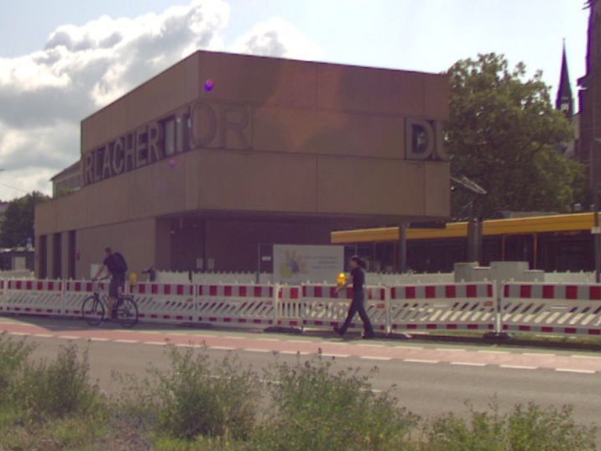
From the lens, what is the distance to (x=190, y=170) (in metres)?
25.2

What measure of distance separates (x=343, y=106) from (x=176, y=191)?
19.4ft

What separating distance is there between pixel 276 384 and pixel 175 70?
17.2m

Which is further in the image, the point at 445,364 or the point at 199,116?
the point at 199,116

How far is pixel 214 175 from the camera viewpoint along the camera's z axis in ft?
81.9

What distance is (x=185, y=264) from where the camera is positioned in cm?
2826

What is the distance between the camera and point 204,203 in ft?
81.2

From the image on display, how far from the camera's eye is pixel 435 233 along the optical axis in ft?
118

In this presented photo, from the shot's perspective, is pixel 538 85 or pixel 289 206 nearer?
pixel 289 206

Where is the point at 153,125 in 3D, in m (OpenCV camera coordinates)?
(-4.95, -3.29, 28.00)

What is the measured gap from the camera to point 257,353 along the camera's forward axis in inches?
565

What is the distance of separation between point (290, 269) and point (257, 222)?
8.95 ft

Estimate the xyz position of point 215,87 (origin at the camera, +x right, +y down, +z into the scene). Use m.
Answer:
(-2.56, -4.00, 25.12)

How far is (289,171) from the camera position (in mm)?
26288

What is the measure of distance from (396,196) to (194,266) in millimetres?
6946

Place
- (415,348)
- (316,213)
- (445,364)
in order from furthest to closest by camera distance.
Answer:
(316,213) > (415,348) > (445,364)

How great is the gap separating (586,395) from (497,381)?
1.39 meters

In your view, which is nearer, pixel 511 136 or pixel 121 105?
pixel 121 105

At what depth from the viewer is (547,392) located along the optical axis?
34.6 feet

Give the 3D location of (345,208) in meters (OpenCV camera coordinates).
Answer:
(1.31, -0.52, 27.23)

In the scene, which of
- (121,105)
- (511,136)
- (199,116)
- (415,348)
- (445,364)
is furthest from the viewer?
(511,136)

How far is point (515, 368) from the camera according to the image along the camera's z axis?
42.0ft

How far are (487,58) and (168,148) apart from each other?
201ft
